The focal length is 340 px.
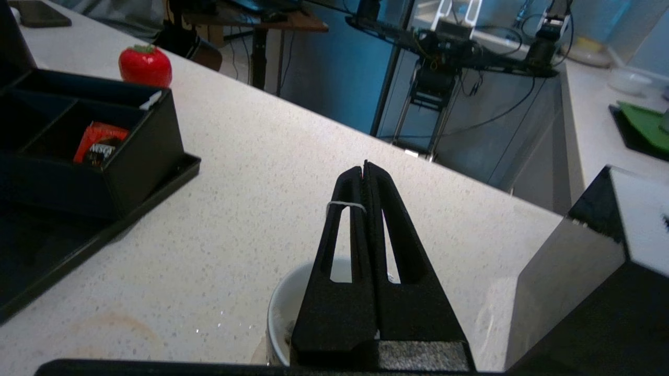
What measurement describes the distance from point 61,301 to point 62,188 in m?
0.095

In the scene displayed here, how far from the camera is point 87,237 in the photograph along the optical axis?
30.3 centimetres

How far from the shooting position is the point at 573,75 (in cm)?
105.9

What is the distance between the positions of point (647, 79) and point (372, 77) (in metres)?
1.004

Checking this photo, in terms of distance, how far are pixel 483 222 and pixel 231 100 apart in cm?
42.9

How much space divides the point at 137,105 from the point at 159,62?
0.202m

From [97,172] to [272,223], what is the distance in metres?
0.161

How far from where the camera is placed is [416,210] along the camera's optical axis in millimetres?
405

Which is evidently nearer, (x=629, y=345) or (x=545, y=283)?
(x=629, y=345)

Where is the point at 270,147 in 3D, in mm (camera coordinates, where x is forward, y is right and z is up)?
(472, -89, 58)

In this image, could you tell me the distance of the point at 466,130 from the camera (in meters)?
1.472

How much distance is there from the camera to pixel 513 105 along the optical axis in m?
1.333

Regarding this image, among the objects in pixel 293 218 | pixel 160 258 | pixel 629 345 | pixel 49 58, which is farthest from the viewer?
pixel 49 58

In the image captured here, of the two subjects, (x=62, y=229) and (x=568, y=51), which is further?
(x=568, y=51)

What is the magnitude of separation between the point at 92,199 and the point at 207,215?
10.1cm

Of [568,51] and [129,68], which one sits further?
[568,51]

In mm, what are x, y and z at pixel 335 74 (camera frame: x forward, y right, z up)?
(1698, 9, 578)

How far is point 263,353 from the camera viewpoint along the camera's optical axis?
250 mm

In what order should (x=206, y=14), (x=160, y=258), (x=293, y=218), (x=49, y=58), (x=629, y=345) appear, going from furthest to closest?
(x=206, y=14) > (x=49, y=58) > (x=293, y=218) > (x=160, y=258) > (x=629, y=345)

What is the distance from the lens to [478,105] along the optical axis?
138.4 cm

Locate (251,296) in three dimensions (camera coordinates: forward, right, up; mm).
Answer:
(286, -71, -93)

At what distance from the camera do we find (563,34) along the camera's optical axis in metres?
1.201

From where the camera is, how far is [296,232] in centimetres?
35.2
